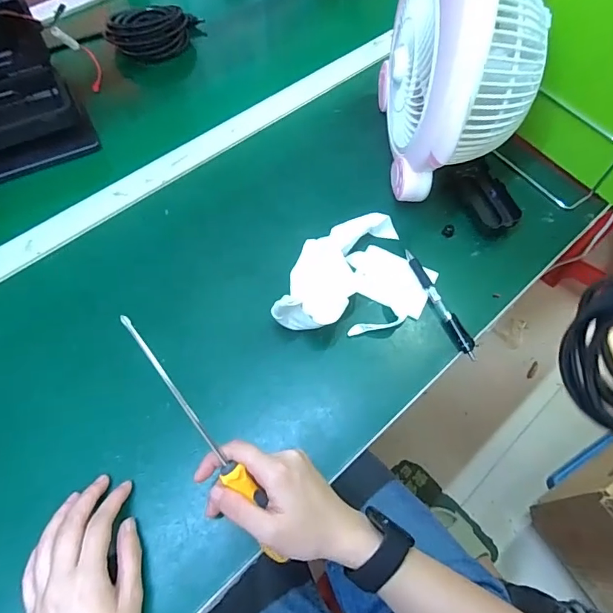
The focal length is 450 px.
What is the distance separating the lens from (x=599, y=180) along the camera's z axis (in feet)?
1.783

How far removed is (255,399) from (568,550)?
725 millimetres

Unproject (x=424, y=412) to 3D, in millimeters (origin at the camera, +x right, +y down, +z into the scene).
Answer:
(300, 269, 1131)

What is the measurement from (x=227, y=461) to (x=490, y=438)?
885 millimetres

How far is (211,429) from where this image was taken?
42.7 centimetres

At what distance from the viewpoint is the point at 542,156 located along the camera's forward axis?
57.9 centimetres

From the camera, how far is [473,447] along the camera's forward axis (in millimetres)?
1084

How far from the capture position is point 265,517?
13.65 inches

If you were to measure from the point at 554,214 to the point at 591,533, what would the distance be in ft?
1.811

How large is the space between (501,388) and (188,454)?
87.3 cm

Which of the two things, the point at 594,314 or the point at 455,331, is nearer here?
the point at 594,314

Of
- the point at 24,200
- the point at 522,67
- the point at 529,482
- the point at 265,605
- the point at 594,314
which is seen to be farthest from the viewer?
the point at 529,482

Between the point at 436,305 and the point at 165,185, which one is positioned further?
the point at 165,185

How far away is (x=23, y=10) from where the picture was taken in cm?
60.5

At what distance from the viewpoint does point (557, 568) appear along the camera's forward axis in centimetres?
94.5

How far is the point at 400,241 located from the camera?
1.755ft

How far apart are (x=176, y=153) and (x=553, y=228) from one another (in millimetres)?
485

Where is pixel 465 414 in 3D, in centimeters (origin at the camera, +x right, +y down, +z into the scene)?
(39.5, 26.7, 110.4)

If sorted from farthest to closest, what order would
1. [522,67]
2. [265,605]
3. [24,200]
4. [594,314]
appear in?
[24,200] > [265,605] > [522,67] > [594,314]

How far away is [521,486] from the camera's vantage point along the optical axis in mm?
1017

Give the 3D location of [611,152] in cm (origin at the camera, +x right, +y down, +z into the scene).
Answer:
(35.9, -18.2, 51.4)

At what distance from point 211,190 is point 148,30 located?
324mm

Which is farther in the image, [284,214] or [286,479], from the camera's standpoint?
[284,214]
